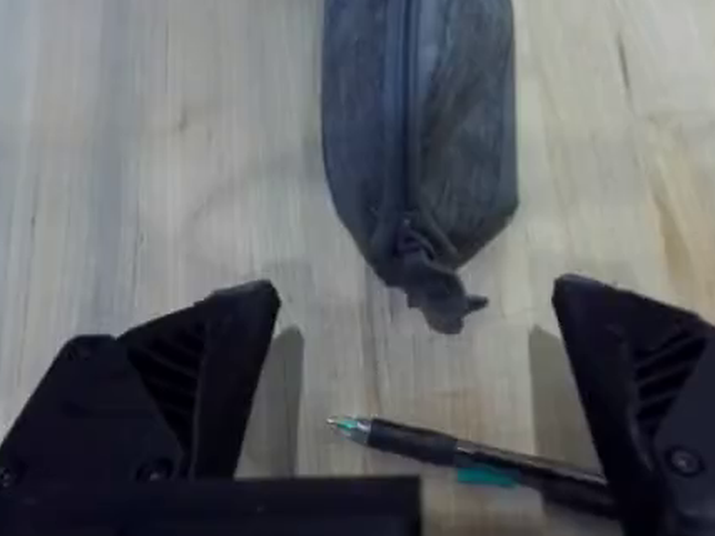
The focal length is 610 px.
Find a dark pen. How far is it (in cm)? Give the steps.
Pixel: (475, 458)
Edges: (469, 484), (479, 445)
Size in the image = √((479 − 469)² + (484 − 445)²) = 40 px
Actual size ≈ 1.6 cm
Distance from the camera = focal length × actual size ÷ size in the image = 610 × 1.6 ÷ 40 = 24.4 cm
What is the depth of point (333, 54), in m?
0.241
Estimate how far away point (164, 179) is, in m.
0.271
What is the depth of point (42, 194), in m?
0.266
